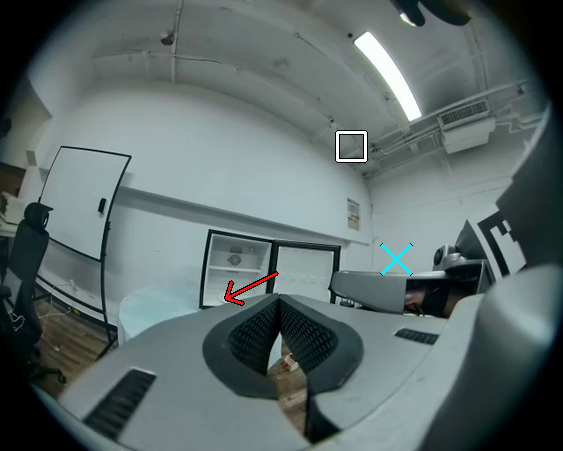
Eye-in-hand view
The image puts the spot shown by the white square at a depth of 2.04 m.
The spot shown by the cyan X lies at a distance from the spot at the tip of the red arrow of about 2.75 m.
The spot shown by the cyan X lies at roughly 1.96 m from the camera.
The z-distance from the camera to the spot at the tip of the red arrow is 0.74 m.
